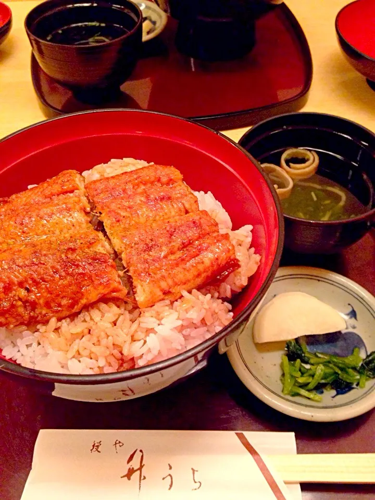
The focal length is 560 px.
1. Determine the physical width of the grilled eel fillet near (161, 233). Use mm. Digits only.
62
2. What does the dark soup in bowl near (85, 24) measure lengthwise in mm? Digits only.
88
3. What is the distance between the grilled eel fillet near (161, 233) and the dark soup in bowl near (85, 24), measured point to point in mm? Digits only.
233
